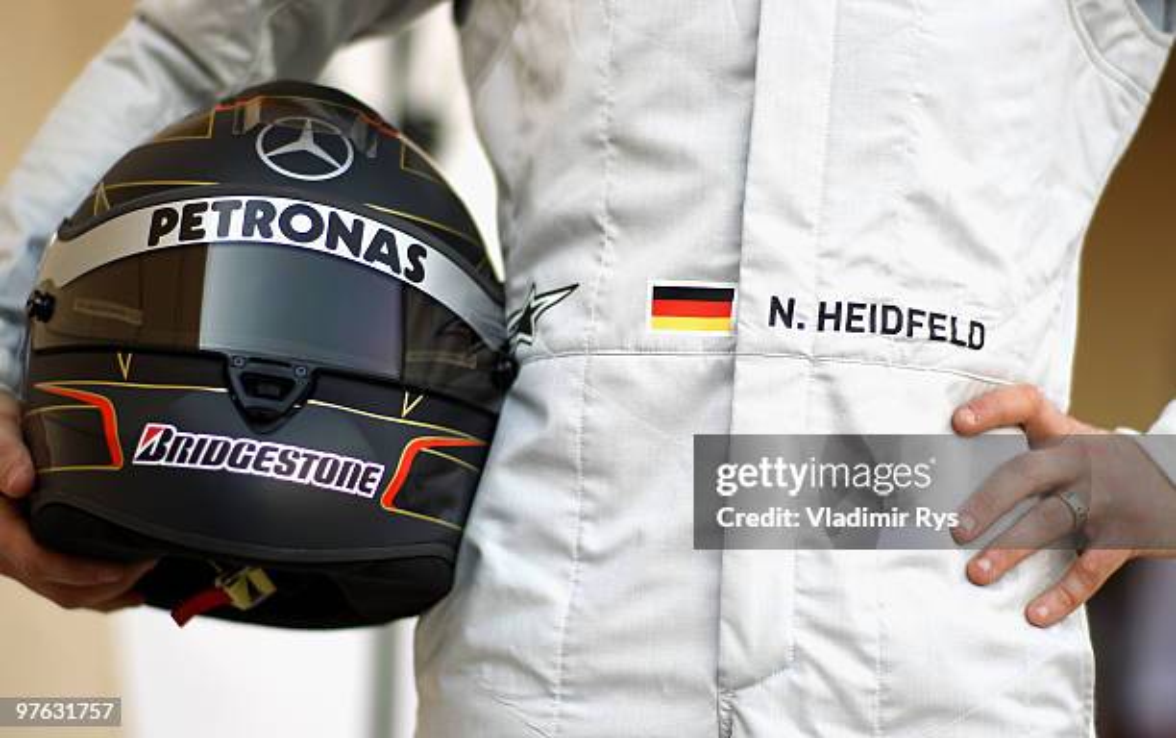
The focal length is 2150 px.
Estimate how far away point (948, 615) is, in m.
1.039
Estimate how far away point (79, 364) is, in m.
1.125
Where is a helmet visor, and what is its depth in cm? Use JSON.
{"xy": [275, 310], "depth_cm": 110.7}
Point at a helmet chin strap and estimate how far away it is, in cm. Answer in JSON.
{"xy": [227, 592], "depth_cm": 116.3}
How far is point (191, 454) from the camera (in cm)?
107.4
